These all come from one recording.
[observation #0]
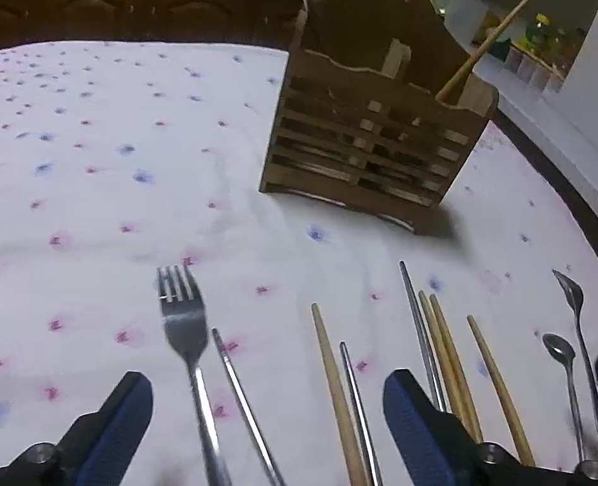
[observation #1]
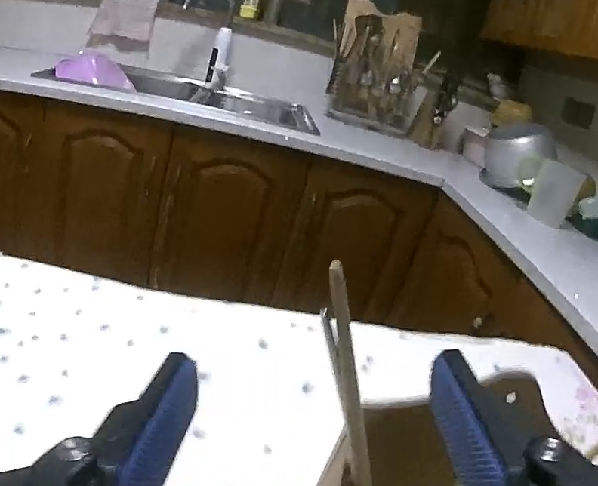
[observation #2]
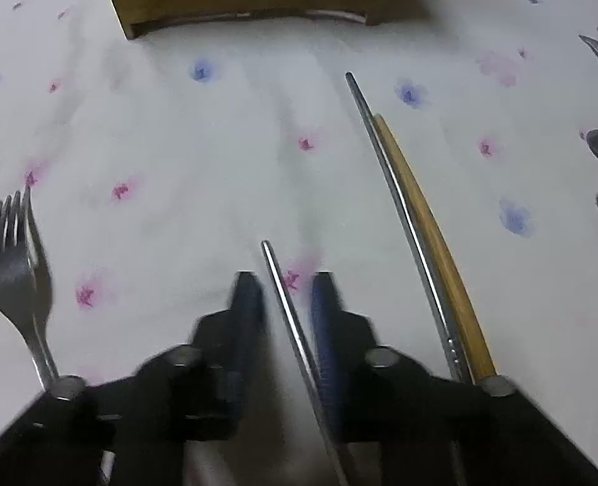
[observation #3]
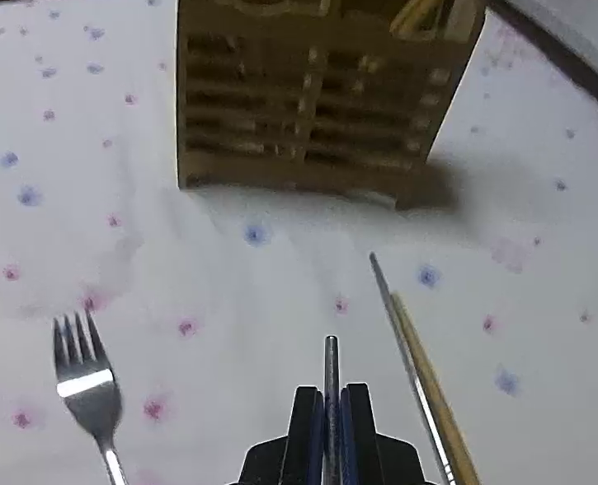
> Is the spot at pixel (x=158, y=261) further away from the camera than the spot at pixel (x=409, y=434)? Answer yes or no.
Yes.
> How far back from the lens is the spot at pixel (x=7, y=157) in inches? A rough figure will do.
11 inches.
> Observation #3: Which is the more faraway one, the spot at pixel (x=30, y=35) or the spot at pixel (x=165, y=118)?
The spot at pixel (x=30, y=35).
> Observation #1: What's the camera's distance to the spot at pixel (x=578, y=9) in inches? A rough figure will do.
41 inches.
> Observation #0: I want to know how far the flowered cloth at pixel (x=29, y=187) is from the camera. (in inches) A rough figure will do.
9 inches.
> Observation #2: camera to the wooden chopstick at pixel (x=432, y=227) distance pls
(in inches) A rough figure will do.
5 inches.
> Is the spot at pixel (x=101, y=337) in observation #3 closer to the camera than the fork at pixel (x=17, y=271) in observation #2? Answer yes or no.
No.
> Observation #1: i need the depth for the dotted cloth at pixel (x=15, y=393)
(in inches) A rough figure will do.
12 inches.
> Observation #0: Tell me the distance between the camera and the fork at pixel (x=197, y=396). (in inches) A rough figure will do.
7 inches.
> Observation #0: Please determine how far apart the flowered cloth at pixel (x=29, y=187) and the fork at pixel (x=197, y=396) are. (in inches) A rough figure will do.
8 inches.
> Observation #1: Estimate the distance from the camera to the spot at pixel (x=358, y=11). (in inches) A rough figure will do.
56 inches.
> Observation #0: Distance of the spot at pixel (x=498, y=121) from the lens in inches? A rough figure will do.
26 inches.
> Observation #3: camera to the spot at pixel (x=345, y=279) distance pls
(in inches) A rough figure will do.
10 inches.
